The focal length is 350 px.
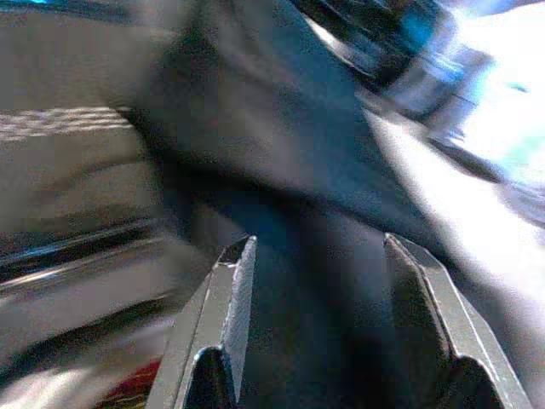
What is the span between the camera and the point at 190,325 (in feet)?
0.236

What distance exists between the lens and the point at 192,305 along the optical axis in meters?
0.076

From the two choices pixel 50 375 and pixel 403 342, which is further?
pixel 50 375

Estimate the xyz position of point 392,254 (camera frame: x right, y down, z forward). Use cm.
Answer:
(3.4, 1.5, 10.0)

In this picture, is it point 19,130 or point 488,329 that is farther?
point 19,130

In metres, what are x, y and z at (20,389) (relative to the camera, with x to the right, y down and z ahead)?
(-0.278, 0.202, 0.377)

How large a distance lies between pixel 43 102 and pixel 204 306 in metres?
0.402

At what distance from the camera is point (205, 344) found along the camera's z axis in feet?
0.218

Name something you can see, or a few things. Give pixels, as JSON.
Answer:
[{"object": "dark fabric", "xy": [324, 282]}]

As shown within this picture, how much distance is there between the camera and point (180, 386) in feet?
0.211

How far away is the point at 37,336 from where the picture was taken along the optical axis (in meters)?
0.391

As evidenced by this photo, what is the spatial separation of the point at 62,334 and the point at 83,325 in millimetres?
23

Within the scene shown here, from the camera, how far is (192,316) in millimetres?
73

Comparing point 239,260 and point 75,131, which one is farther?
point 75,131

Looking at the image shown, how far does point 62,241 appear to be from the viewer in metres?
0.403

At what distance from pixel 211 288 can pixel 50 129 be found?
39.5 centimetres

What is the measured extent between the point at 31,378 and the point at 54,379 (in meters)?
0.023

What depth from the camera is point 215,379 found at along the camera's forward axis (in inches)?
2.63
